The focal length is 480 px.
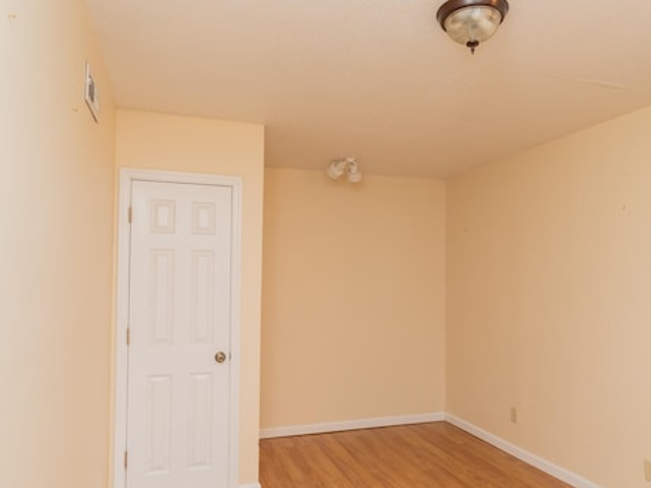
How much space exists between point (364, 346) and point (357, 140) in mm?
2108

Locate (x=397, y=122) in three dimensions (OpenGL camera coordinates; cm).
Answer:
(50, 83, -327)

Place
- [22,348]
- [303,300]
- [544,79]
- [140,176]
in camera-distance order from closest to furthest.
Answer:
[22,348] → [544,79] → [140,176] → [303,300]

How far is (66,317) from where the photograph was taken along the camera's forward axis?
72.5 inches

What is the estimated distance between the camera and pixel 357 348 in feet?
15.5

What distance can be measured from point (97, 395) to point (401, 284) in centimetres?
309

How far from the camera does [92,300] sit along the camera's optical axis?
2.40 m

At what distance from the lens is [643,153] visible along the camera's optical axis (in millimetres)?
2845

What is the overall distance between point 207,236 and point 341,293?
185 centimetres

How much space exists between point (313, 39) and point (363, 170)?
101 inches

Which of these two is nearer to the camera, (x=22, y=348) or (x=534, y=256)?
(x=22, y=348)

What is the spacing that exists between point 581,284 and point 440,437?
199 centimetres

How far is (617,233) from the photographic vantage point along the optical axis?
3005mm

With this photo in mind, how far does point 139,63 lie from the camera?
2.46 m

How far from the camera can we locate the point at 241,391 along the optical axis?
3.21 meters

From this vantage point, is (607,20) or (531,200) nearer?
(607,20)

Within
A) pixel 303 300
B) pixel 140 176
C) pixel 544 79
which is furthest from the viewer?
pixel 303 300

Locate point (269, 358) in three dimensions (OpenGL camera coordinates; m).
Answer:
(-0.52, -1.08, -4.46)

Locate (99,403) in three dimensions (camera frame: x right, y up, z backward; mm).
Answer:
(-1227, -868, -2635)

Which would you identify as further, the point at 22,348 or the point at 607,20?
the point at 607,20

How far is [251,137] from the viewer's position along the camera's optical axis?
3331 millimetres

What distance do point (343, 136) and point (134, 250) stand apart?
168cm

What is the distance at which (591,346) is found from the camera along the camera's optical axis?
316 centimetres
